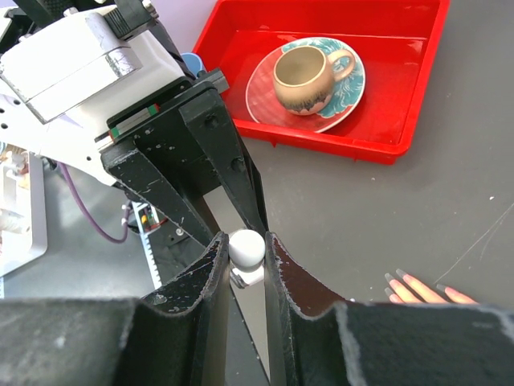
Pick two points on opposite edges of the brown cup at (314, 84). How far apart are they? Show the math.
Actual size ≈ 10.3 cm
Edge pixels: (314, 47), (314, 112)
Size in pixels = 112 − 47 = 65 px
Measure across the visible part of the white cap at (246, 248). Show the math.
Actual size ≈ 1.7 cm
Edge pixels: (246, 229), (246, 271)
Size in pixels = 271 − 229 = 42 px
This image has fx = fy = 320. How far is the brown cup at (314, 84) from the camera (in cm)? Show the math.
Distance = focal length × actual size / size in pixels = 320 × 10.3 / 65 = 50.7 cm
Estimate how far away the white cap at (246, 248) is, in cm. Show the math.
Distance = focal length × actual size / size in pixels = 320 × 1.7 / 42 = 13.0 cm
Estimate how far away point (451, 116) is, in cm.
49.8
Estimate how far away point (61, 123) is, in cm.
42.1
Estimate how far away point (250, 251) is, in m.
0.13
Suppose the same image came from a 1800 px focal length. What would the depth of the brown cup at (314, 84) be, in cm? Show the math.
Distance = focal length × actual size / size in pixels = 1800 × 10.3 / 65 = 285.2 cm
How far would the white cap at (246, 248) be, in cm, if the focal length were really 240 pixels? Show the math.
Distance = focal length × actual size / size in pixels = 240 × 1.7 / 42 = 9.7 cm
